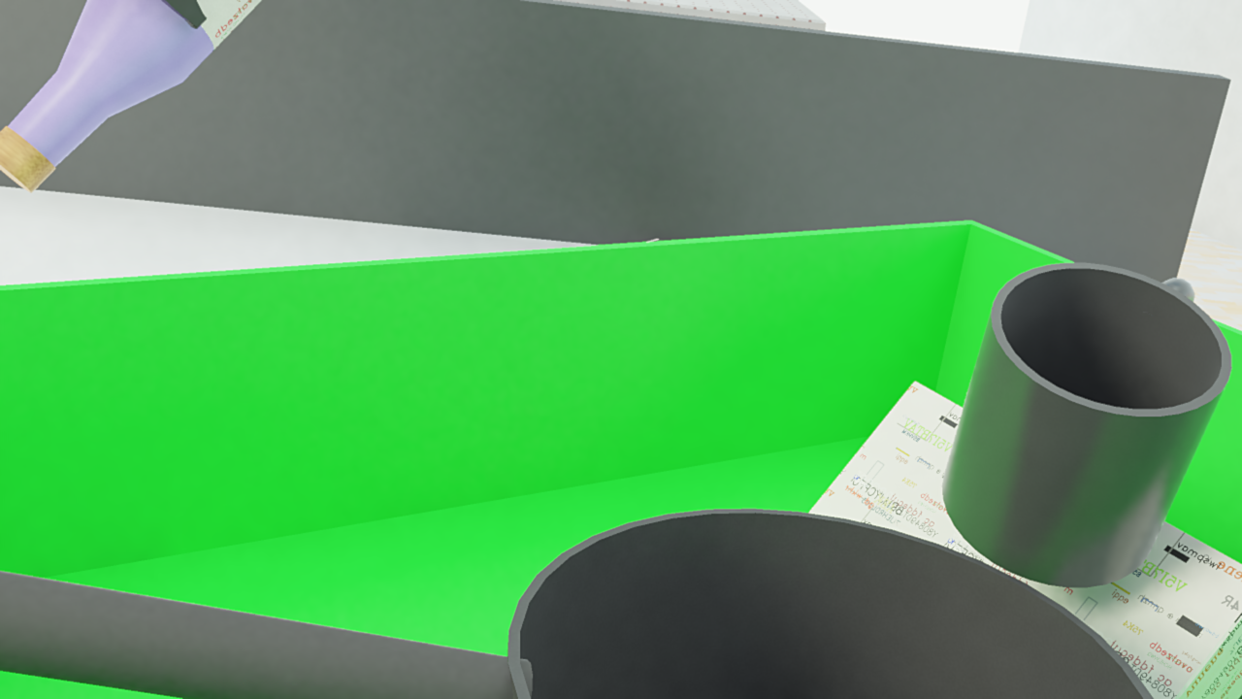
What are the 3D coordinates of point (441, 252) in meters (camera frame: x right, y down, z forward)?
(-0.126, -0.068, 0.959)

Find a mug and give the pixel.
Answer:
(1065,451)

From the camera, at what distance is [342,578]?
54.5cm

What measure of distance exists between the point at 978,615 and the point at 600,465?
0.258 m

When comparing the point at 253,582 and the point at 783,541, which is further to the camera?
the point at 253,582

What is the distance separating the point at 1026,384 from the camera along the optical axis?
0.410 metres

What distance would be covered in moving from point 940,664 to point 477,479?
24.8 cm

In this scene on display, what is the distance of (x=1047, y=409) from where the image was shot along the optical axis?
0.408 meters

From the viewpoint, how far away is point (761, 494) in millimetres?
656

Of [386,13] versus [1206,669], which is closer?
[1206,669]

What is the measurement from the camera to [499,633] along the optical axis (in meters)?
0.521

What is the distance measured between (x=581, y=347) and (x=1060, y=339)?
222 millimetres

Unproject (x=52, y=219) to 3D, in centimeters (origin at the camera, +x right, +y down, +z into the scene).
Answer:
(-38.6, -8.8, 92.9)

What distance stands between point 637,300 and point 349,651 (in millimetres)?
317

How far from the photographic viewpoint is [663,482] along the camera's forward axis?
0.657 metres

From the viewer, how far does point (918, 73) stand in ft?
3.220

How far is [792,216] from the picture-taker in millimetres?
1017

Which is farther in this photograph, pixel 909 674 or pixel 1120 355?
pixel 1120 355
